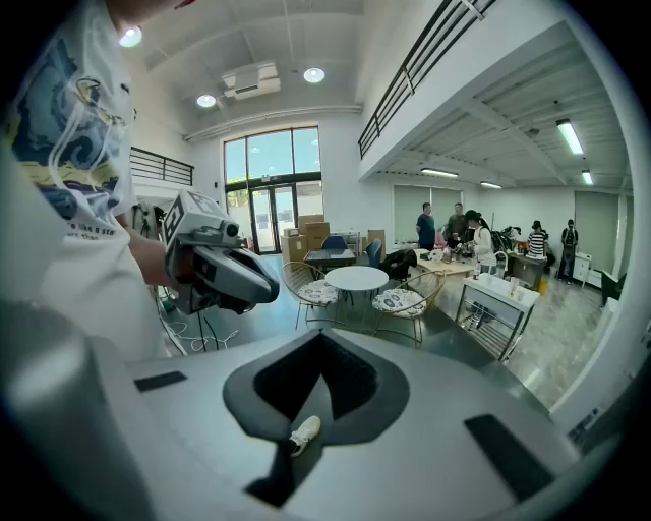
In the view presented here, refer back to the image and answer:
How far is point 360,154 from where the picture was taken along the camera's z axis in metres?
4.544

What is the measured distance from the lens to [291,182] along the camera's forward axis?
16.438ft

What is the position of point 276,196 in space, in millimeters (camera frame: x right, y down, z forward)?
(-1727, -2196, 5167)

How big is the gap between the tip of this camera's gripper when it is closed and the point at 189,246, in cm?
18.0

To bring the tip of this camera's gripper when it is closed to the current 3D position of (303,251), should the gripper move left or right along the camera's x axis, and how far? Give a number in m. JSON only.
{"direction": "left", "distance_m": 0.499}

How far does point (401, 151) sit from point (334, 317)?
146.27 inches

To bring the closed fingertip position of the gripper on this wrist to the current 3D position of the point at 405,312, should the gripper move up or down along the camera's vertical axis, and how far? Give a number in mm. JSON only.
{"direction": "down", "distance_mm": 313}

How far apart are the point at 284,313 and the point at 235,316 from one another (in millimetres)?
728

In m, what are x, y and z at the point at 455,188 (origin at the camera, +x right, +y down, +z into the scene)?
(5.414, -2.872, 4.904)

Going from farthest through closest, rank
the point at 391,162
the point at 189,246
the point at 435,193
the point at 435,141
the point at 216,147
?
the point at 435,193, the point at 216,147, the point at 391,162, the point at 435,141, the point at 189,246

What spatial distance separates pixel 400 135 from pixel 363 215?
10.540 ft

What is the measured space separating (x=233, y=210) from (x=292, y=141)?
3.296 meters

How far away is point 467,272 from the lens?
1.717 m

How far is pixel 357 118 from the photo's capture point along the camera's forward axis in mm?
4186

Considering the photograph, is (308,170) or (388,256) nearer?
(388,256)

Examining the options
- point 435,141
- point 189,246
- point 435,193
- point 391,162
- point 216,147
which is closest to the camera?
point 189,246

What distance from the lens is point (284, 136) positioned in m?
4.555

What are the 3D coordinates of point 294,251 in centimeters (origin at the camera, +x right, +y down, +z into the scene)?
(-71.8, -15.0, 364.4)

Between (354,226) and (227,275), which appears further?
(354,226)

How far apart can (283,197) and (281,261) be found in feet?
7.568

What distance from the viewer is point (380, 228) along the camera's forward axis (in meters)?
5.291

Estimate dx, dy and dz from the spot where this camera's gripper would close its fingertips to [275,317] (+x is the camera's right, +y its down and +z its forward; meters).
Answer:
(-0.658, 0.758, 1.843)

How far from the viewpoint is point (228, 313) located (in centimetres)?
202.0

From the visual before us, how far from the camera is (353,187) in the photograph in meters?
4.910

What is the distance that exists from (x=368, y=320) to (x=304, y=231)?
2.856 metres

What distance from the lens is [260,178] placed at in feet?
16.139

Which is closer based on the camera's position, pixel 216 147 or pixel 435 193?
pixel 216 147
